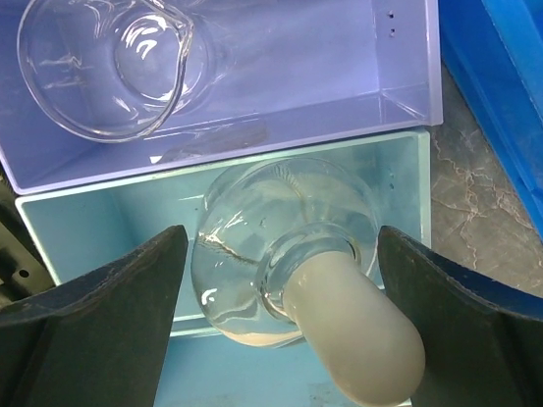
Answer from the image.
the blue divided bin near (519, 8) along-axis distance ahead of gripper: 0.036 m.
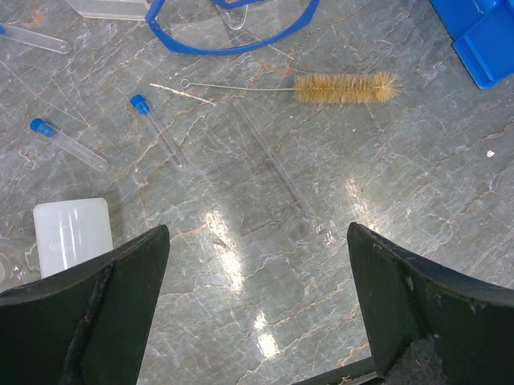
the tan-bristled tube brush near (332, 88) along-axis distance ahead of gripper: 0.180 m.
